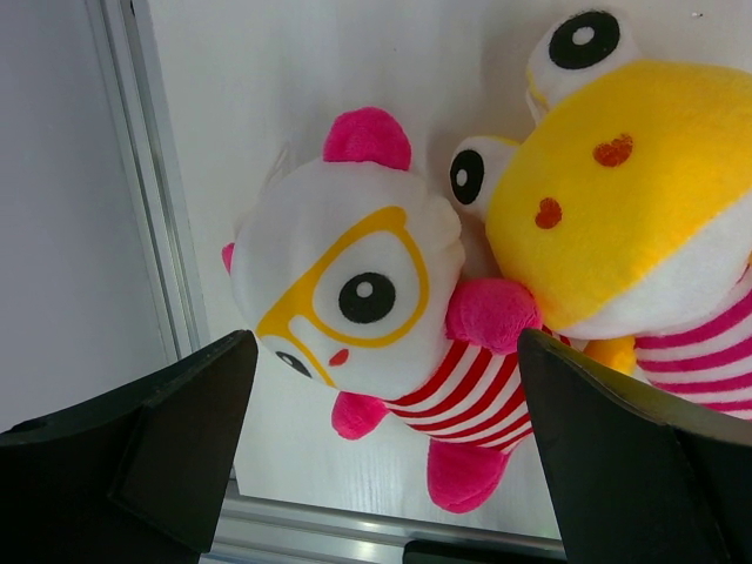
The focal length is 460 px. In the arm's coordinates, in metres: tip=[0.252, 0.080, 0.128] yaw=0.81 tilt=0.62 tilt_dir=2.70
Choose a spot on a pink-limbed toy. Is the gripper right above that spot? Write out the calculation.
Pink-limbed toy: pixel (353, 282)
Where the gripper would land: (403, 311)
Error right in the picture ≈ -0.018 m
Error up in the picture ≈ 0.012 m
Picture right, in the arm's axes = (cos(yaw), sin(yaw)) = (cos(0.81), sin(0.81)) = (0.689, 0.724)
Picture up, in the arm's axes = (-sin(yaw), cos(yaw)) = (-0.724, 0.689)
Move = error right · picture right + error up · picture up = -0.018 · (0.689, 0.724) + 0.012 · (-0.724, 0.689) = (-0.021, -0.005) m
Target = tip + move = (0.252, 0.080) + (-0.021, -0.005) = (0.231, 0.075) m
Distance to move = √((-0.021)² + (-0.005)²) = 0.022 m
Lined up (within 0.02 m)? 0.022 ≥ 0.02, so no
